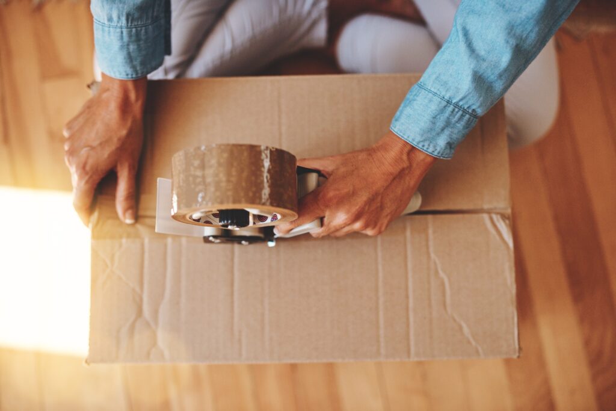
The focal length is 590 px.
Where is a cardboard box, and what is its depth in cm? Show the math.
Position in the image: (307, 275)
Edges: (94, 248), (510, 238)
Apparent span = √((510 - 94)² + (248 - 238)²) = 416 px
Actual span ≈ 51.6 cm
Depth = focal length × actual span / apparent span = 590 × 51.6 / 416 = 73.2 cm
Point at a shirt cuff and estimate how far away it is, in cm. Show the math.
Position in the image: (432, 122)
Edges: (398, 109), (465, 135)
Apparent span = √((465 - 398)² + (135 - 109)²) = 72 px
Actual span ≈ 8.4 cm
Depth = focal length × actual span / apparent span = 590 × 8.4 / 72 = 68.8 cm
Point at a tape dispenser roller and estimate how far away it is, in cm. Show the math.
Position in the image: (236, 194)
Edges: (157, 196), (417, 194)
Apparent span = √((417 - 157)² + (196 - 194)²) = 260 px
Actual span ≈ 24.7 cm
Depth = focal length × actual span / apparent span = 590 × 24.7 / 260 = 56.0 cm
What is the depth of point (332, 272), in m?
0.735
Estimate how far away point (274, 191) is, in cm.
56.1
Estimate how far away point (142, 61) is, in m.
0.734
